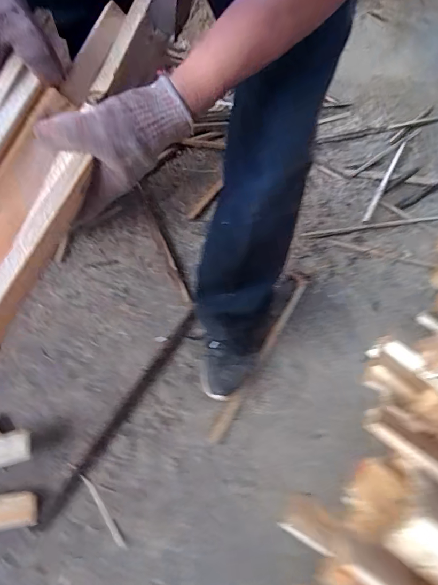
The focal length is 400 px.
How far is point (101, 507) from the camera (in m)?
0.646
